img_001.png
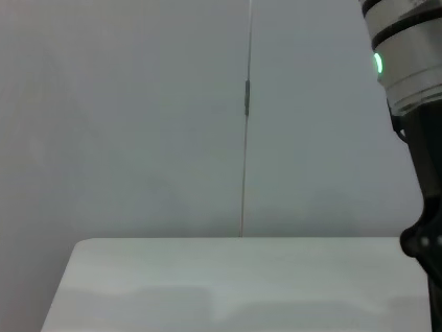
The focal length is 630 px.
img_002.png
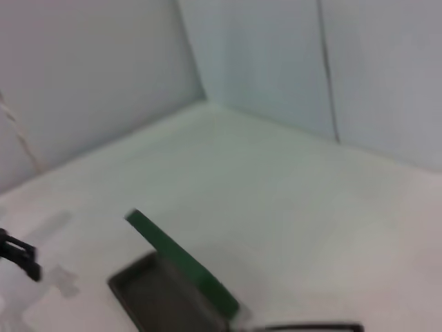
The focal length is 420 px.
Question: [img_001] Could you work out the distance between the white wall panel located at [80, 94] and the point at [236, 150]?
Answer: about 0.208 m

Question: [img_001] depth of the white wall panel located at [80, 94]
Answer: about 0.786 m

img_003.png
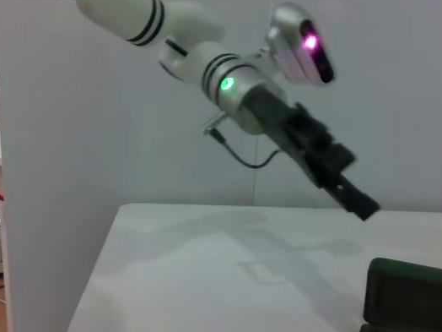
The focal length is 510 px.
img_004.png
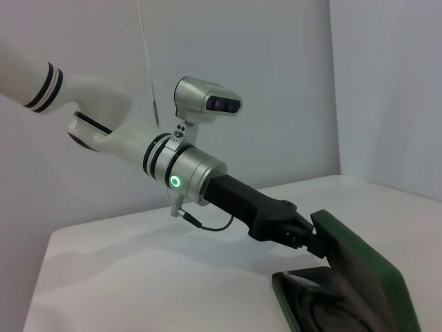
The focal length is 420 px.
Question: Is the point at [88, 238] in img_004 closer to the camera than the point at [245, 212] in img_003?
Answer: yep

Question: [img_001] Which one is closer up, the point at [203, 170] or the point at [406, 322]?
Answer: the point at [406, 322]

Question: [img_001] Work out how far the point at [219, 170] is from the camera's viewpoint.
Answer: about 0.834 m

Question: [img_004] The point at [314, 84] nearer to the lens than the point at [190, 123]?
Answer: nope

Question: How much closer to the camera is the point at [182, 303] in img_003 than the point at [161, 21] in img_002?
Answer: 0.329 m

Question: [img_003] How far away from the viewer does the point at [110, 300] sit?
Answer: about 0.516 m

